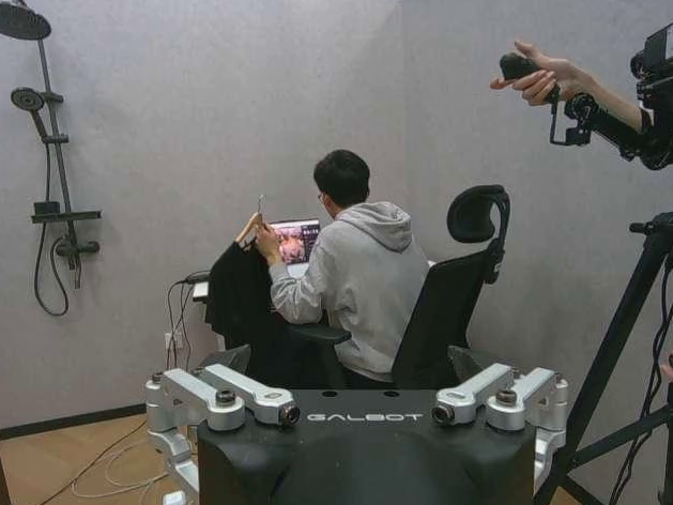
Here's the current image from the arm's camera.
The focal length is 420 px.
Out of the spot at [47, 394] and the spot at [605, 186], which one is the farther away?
spot at [47, 394]
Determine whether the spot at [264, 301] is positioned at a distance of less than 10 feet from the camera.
Yep.
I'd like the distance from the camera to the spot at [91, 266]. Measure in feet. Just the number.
6.9
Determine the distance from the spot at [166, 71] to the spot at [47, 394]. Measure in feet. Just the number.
5.7
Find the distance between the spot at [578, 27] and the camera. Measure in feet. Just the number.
4.2
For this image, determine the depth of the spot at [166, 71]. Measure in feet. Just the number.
6.8
